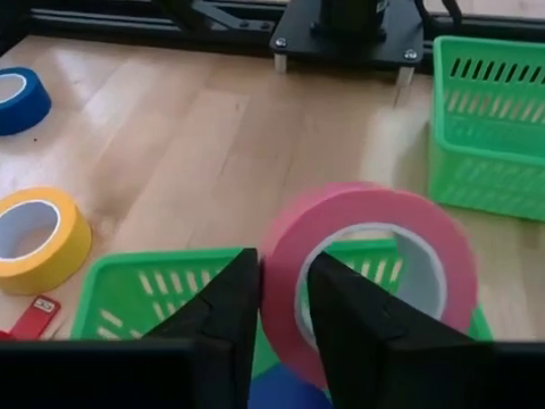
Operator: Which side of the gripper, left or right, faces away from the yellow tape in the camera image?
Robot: right
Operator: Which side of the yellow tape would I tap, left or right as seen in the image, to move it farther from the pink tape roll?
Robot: right
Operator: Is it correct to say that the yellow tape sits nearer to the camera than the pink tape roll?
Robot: no
